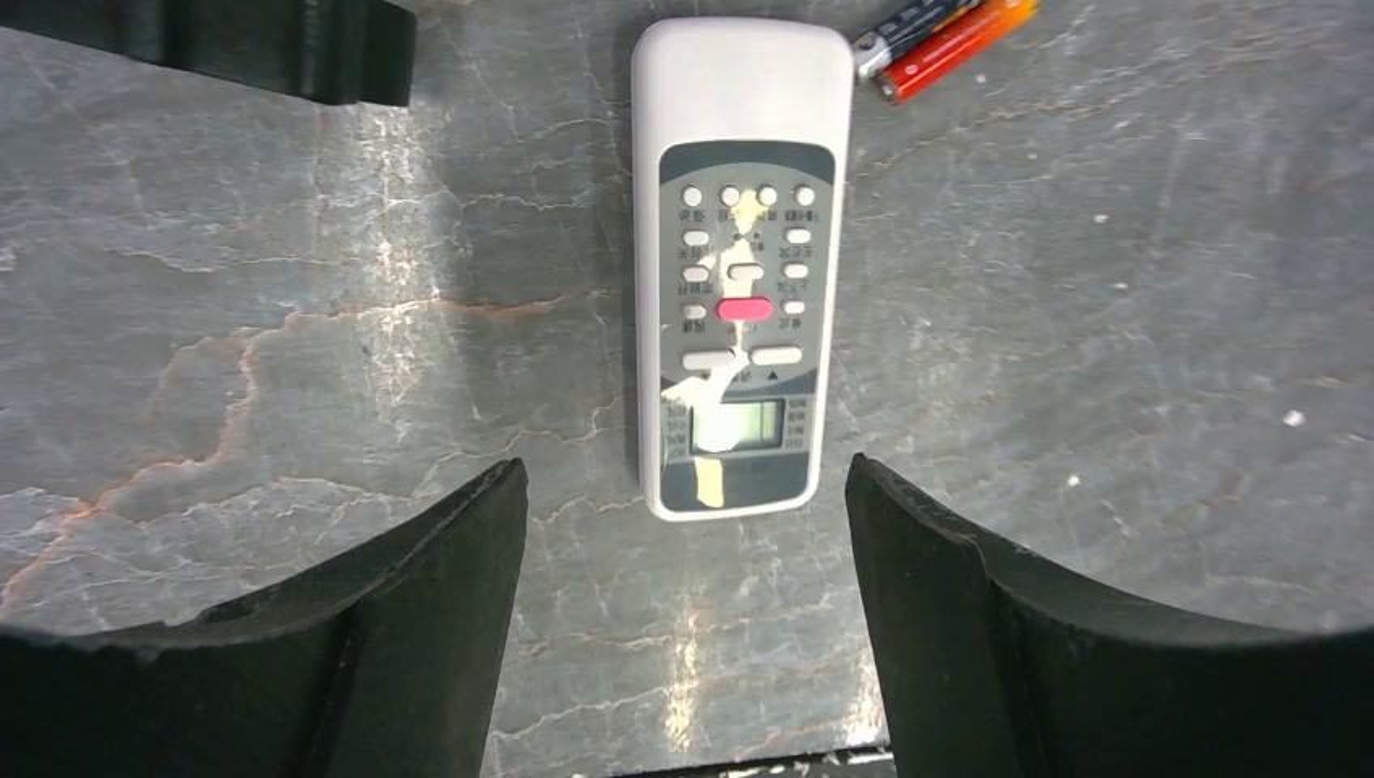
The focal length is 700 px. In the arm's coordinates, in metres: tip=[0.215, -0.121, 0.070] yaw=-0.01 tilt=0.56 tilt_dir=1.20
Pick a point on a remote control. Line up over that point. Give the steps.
Remote control: at (741, 89)
Going straight down, the gripper lands at: (653, 406)
Gap right in the image ≈ 0.022 m
Gap up in the image ≈ 0.079 m
Image right, in the arm's axes = (cos(yaw), sin(yaw)) = (cos(-0.01), sin(-0.01)) = (1.000, -0.010)
Image up, in the arm's axes = (-sin(yaw), cos(yaw)) = (0.010, 1.000)
Move = gap right · image right + gap up · image up = 0.022 · (1.000, -0.010) + 0.079 · (0.010, 1.000) = (0.023, 0.079) m
New position = tip + move = (0.215, -0.121) + (0.023, 0.079) = (0.238, -0.042) m
Length of the move = √(0.023² + 0.079²) = 0.082 m
Lined up before the move (within 0.02 m)? 0.082 ≥ 0.02, so no
